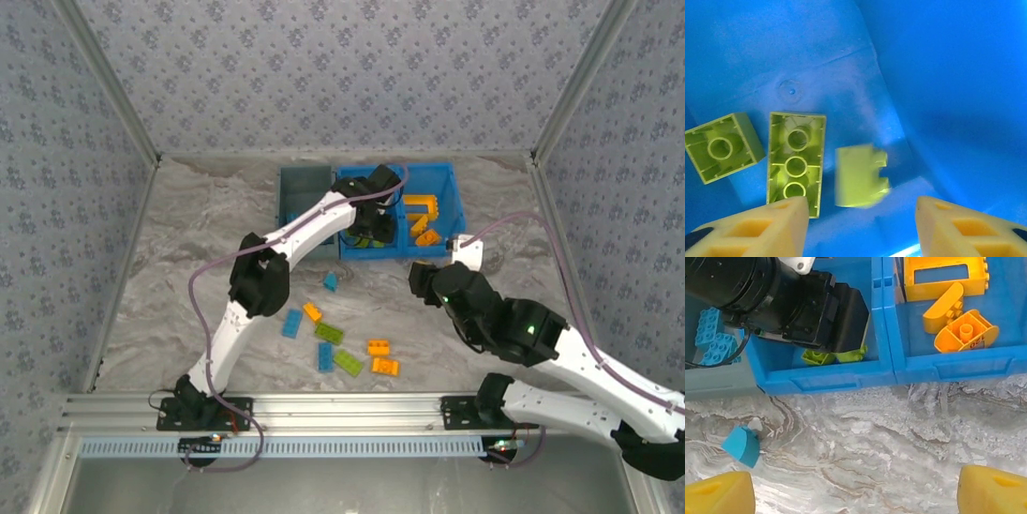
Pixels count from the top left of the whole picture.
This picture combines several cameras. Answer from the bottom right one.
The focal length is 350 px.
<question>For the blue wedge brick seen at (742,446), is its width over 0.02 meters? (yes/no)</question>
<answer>Yes</answer>
